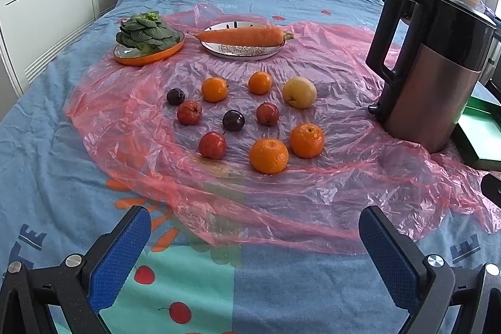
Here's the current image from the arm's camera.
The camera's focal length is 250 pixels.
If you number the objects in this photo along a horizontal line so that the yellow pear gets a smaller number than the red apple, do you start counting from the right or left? right
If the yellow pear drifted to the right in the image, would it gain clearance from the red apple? yes
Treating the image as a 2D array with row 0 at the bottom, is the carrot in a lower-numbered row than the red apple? no
